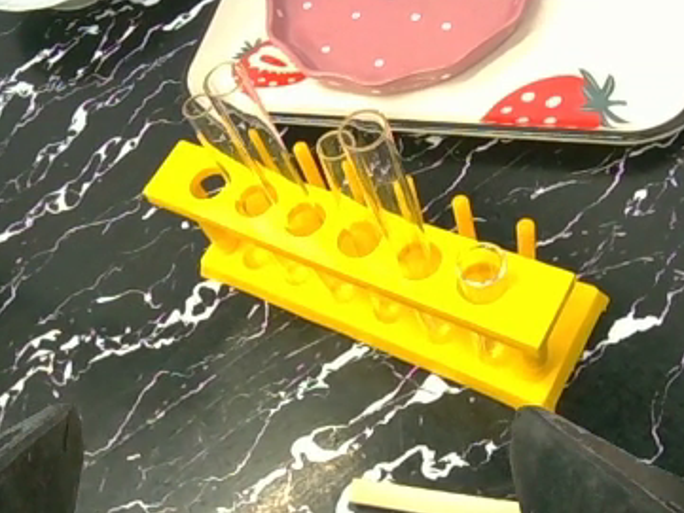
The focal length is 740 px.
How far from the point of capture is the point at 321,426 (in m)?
0.411

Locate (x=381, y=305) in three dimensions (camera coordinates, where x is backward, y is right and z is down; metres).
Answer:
(-0.416, 0.022, 0.028)

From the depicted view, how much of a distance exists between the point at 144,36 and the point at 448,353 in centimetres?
39.3

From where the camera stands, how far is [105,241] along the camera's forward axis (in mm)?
523

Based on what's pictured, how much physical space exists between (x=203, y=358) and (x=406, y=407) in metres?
0.132

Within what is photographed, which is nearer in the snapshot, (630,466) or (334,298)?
(630,466)

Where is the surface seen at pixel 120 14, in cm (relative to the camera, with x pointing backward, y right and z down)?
(-65.0, -19.2, -20.8)

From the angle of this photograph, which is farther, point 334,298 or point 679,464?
point 334,298

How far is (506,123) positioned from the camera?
0.480m

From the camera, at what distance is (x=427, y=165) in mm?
487

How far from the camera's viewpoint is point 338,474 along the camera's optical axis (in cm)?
39.5

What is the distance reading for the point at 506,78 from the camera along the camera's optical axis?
1.645 ft

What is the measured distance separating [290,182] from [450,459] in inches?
6.55

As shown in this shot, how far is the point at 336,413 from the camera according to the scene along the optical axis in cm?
41.3

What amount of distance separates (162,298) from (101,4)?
32.1cm

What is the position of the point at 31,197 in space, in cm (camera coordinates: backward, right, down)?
(-56.4, -23.9, -4.5)

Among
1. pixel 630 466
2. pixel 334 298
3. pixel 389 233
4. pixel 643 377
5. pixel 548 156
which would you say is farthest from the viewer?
pixel 548 156

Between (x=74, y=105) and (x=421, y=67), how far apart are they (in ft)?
0.938

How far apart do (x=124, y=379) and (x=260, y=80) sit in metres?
0.242

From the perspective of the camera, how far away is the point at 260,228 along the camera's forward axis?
378 millimetres

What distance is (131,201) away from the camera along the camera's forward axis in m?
0.536

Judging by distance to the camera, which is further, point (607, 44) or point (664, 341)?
point (607, 44)

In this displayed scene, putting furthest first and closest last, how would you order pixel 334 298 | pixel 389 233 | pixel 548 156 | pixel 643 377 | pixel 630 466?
pixel 548 156 > pixel 334 298 > pixel 643 377 > pixel 389 233 > pixel 630 466
